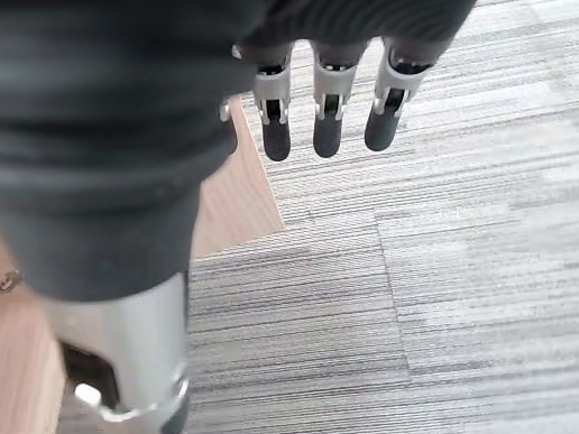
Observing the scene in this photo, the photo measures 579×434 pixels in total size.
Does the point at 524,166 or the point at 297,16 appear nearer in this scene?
the point at 297,16

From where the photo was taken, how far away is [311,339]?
523 mm

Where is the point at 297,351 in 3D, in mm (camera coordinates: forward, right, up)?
(515, 13, -201)

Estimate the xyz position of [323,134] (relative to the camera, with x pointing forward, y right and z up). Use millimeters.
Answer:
(198, 18, 44)

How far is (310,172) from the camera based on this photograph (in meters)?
0.668

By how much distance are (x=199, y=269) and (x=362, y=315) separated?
27.7cm

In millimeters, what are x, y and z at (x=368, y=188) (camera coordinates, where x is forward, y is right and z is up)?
(645, 138, 48)

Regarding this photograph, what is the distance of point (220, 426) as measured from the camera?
47.2 centimetres

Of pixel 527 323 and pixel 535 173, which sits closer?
pixel 527 323

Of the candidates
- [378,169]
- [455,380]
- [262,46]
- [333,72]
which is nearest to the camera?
[262,46]

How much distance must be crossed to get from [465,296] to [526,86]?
444 mm

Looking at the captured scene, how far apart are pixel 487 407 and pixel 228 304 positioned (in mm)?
388

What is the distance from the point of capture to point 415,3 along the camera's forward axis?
8.0cm

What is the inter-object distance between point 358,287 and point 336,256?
0.063 m

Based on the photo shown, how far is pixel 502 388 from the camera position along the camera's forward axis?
1.591 feet

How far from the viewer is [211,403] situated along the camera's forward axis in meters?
0.487

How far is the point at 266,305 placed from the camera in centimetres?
55.1

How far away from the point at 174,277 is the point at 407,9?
0.074 metres

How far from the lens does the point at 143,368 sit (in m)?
0.072

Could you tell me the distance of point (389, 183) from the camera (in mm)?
648

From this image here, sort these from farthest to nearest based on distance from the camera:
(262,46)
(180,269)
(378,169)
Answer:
(378,169) → (262,46) → (180,269)

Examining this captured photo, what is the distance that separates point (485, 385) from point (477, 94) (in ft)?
1.722

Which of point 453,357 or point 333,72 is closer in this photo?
point 333,72
